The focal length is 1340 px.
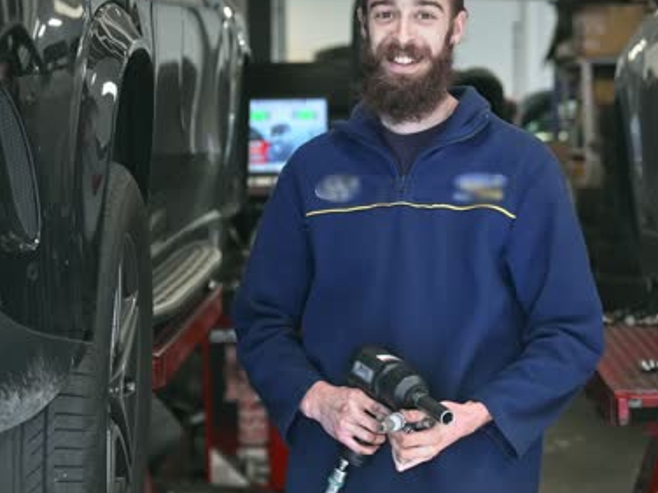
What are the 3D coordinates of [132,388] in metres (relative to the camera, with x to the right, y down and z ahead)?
(-0.34, 0.25, 2.36)

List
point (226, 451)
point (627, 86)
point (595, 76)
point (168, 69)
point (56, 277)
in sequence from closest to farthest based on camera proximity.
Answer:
point (56, 277), point (168, 69), point (627, 86), point (226, 451), point (595, 76)

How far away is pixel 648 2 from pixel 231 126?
5340 millimetres

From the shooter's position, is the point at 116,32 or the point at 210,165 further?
the point at 210,165

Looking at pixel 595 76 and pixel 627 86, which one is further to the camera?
pixel 595 76

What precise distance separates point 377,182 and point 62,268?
464 millimetres

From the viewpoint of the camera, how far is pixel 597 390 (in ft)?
9.33

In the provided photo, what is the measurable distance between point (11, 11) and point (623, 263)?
498 cm

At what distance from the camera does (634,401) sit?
256 centimetres

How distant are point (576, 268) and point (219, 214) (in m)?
1.95

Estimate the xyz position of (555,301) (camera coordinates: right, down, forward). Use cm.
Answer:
(32, 8, 187)

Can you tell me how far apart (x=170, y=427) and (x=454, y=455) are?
3.95 meters

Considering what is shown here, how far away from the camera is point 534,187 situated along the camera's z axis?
6.20ft

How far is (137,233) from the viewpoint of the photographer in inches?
89.7

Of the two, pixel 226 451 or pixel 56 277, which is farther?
pixel 226 451

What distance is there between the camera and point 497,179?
1888mm

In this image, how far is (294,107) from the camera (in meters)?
6.07

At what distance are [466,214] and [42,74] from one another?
60 centimetres

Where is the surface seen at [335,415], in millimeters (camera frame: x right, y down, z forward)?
(9, 230, 1826)

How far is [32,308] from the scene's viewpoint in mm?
1682

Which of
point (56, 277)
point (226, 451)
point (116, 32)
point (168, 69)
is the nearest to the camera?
point (56, 277)

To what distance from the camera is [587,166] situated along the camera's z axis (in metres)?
8.24

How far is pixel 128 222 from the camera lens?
2165 millimetres
